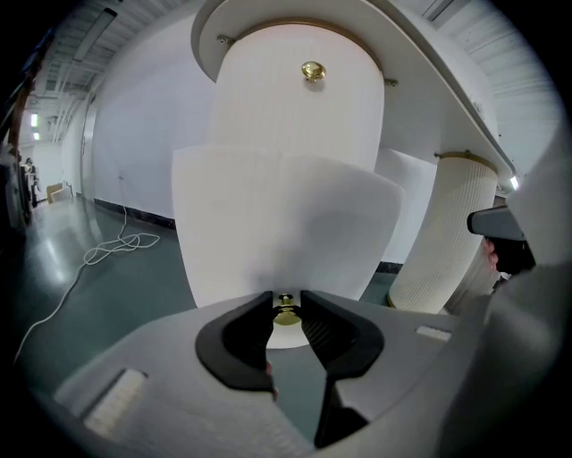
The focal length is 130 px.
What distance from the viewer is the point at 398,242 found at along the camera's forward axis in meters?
0.73

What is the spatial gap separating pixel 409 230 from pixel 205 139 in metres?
1.38

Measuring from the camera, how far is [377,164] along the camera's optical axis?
596mm

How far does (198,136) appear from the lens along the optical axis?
0.63 m

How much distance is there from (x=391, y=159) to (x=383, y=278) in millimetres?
726

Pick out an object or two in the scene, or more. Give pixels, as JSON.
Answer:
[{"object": "curved white drawer", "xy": [286, 223]}]

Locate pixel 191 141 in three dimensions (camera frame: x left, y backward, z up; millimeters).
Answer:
(569, -643, 530)

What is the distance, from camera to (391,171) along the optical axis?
0.59m

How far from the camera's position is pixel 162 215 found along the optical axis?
2.786ft

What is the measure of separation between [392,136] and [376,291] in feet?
2.58

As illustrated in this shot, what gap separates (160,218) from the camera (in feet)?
2.83

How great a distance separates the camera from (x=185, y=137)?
0.63 m

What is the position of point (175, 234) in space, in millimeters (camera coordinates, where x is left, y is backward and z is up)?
(818, -849, -47)

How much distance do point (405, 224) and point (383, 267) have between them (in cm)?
32.7

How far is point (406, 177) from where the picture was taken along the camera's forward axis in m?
0.59
